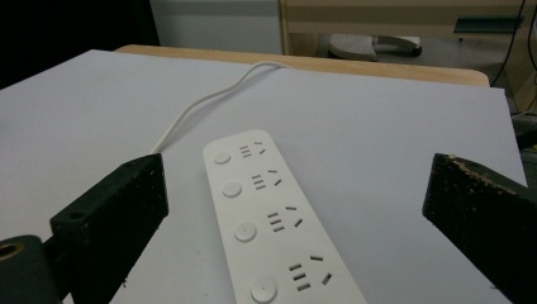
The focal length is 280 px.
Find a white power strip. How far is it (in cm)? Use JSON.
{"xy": [288, 269], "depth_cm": 16.4}
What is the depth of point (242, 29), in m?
1.523
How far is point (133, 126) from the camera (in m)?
0.371
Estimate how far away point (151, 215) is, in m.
0.086
